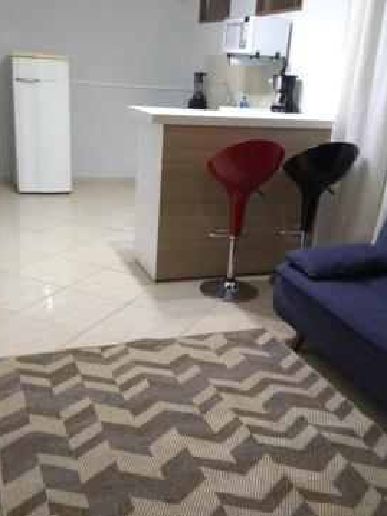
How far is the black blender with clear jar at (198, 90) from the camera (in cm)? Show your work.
Endpoints: (197, 71), (197, 109)
Physical size ≈ 38.8 cm
Apparent size = 109 - 71 = 38 px
Focal length ≈ 530 px
Distance from the camera = focal length · physical size / apparent size = 530 · 38.8 / 38 = 541.2 cm
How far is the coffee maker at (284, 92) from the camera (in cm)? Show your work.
Endpoints: (284, 73), (283, 112)
Physical size ≈ 28.4 cm
Apparent size = √((284 - 283)² + (112 - 73)²) = 39 px
Distance from the camera = focal length · physical size / apparent size = 530 · 28.4 / 39 = 385.9 cm
